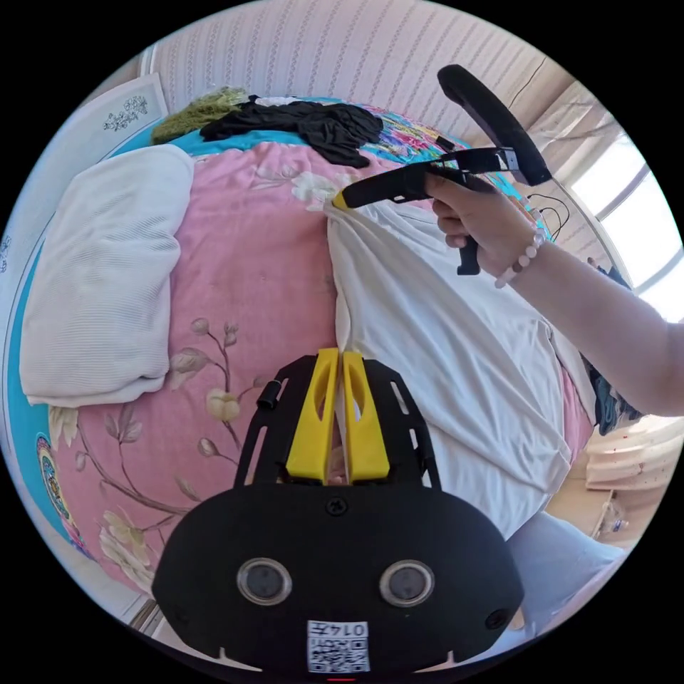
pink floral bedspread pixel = 249,271
